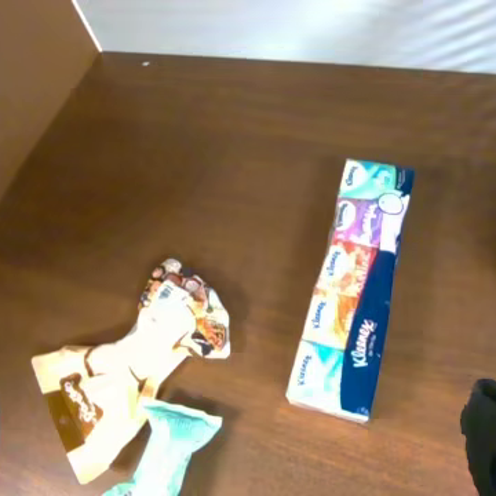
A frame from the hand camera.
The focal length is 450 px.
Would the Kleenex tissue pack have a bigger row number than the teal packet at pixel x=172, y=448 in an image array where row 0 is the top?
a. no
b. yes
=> a
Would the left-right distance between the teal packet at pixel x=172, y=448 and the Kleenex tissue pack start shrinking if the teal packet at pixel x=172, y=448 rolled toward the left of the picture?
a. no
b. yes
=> a
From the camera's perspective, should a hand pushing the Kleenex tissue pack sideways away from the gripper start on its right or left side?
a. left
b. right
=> a
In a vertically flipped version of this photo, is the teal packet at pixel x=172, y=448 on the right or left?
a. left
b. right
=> a
